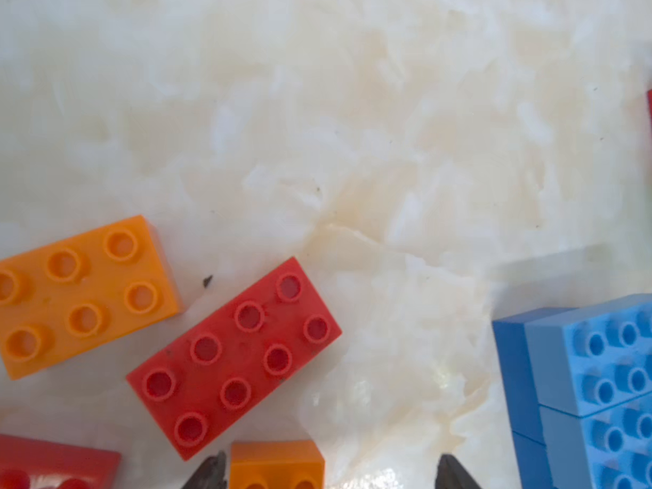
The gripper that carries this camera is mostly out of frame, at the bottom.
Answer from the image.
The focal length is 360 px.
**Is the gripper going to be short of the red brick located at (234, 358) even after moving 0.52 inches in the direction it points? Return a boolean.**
true

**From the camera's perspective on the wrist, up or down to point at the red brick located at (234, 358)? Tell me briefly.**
Needs to go up.

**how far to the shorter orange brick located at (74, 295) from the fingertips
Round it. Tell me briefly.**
Something like 4 inches.

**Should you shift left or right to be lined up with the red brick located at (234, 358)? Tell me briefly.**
That's left.

